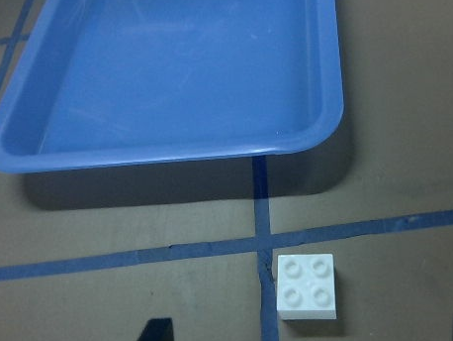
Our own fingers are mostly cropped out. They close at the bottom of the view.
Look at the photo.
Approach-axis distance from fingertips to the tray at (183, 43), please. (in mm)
267 millimeters.

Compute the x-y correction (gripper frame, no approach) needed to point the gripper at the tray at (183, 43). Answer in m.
Left by 0.096 meters, then up by 0.135 meters.

